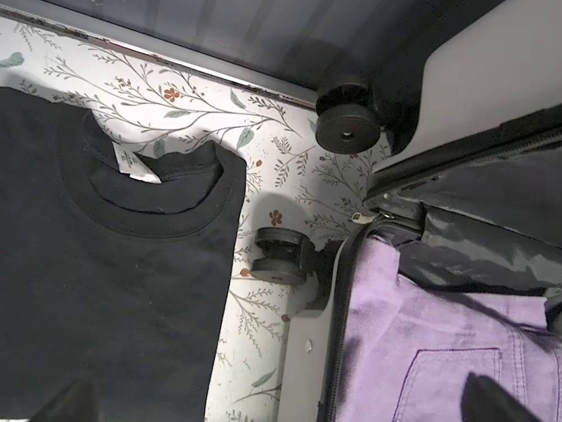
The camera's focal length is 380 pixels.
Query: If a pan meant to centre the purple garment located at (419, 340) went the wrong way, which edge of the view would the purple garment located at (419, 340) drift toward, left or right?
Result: right
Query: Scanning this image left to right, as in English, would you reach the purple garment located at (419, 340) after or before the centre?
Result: after
